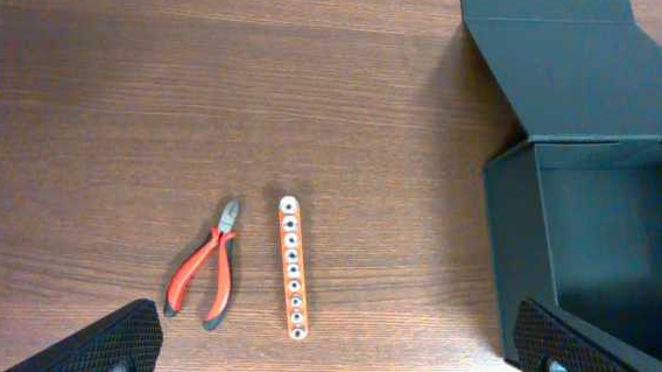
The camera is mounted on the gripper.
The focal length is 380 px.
In the comparison between point (147, 247) and point (321, 13), the closer to the camera is point (147, 247).
Point (532, 43) appears at a camera distance of 38 cm.
Relative to the camera, point (626, 98) sits at a depth of 32 cm.
A straight line from point (532, 43) to point (326, 99) would be 22 cm long.
Point (382, 99) and point (94, 103) are 28 cm apart.
